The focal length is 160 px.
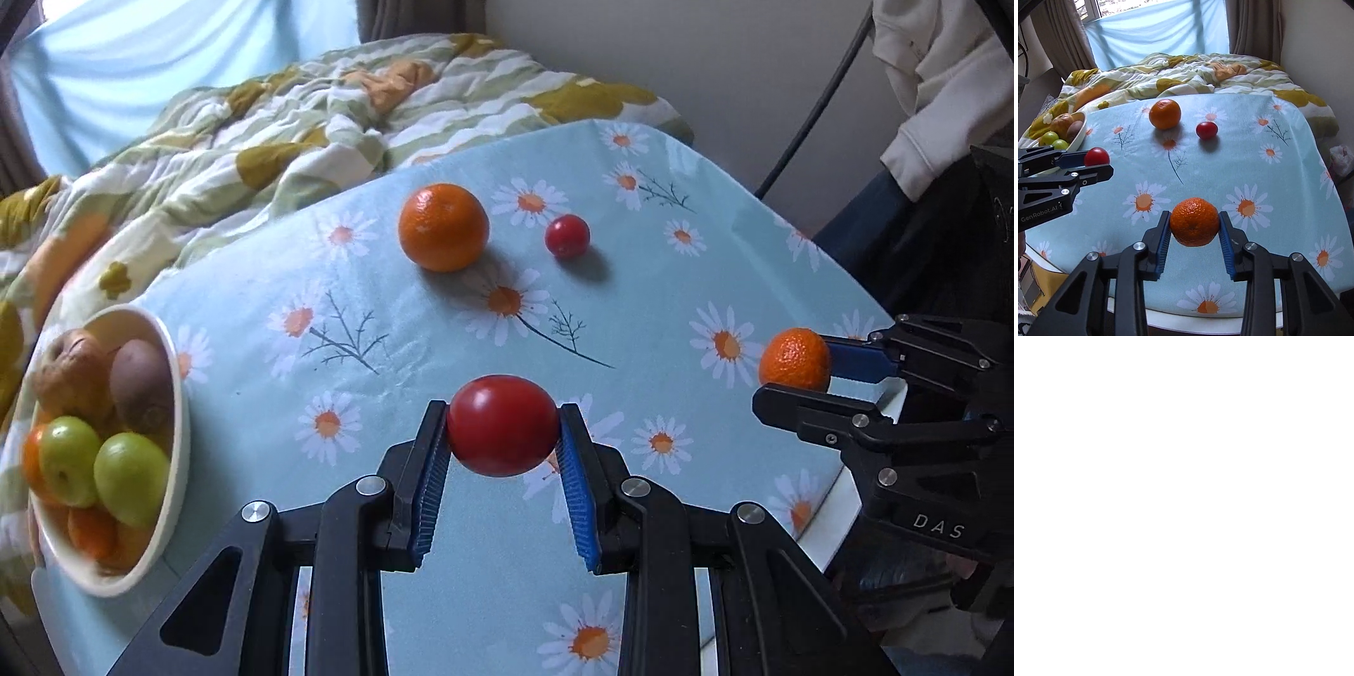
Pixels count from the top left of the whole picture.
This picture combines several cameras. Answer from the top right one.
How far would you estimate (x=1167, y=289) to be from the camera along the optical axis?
13.7 cm

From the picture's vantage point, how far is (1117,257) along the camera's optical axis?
0.234 ft

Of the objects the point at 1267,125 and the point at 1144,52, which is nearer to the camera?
the point at 1267,125

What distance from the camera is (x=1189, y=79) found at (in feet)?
2.510

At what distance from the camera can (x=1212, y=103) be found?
31.3 cm

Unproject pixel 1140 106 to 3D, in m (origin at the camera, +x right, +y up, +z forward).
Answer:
(-0.108, 0.147, 0.348)

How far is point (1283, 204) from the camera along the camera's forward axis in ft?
0.567

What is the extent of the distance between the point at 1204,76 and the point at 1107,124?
54.9cm

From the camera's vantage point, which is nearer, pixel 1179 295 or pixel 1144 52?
pixel 1179 295

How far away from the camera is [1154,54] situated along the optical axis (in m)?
1.077

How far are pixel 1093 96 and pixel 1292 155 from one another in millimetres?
1008

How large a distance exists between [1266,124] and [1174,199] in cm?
20.9

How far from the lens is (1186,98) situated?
1.100 ft

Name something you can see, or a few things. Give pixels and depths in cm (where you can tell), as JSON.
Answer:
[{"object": "blue drape", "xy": [1157, 33]}, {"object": "small mandarin", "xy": [1194, 222], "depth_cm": 9.7}]

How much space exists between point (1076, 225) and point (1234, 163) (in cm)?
26.8

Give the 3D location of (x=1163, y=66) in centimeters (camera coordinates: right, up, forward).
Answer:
(-16.3, 72.1, 94.6)

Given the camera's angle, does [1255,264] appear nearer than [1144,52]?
Yes

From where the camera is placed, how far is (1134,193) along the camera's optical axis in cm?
21.7
